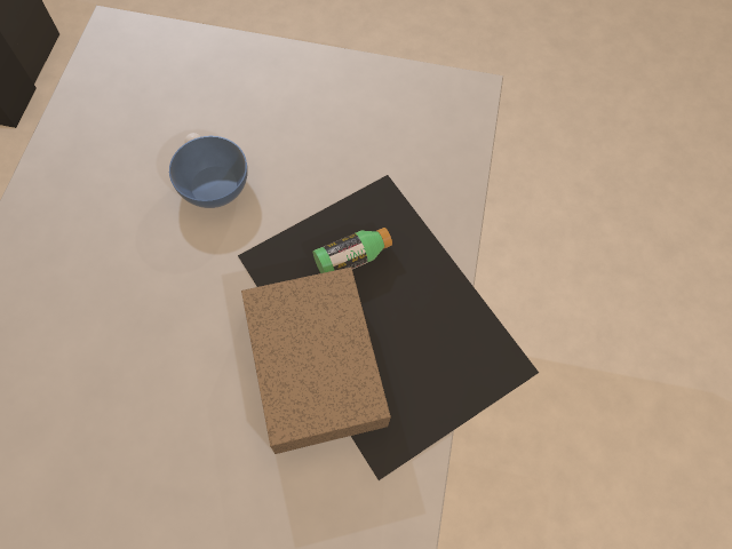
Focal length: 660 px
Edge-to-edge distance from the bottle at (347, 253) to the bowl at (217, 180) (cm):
15.1 centimeters
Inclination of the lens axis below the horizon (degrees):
66 degrees
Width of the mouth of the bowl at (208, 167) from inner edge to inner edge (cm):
11.5 centimeters
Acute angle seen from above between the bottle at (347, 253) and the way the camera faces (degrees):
60 degrees
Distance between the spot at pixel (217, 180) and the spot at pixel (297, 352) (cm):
35.0 centimeters
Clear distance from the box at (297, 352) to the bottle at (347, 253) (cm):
0.8 centimeters
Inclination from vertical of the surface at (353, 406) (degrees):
90 degrees
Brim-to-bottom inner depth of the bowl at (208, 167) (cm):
5.2 centimeters
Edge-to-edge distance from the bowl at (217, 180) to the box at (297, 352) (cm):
16.1 centimeters
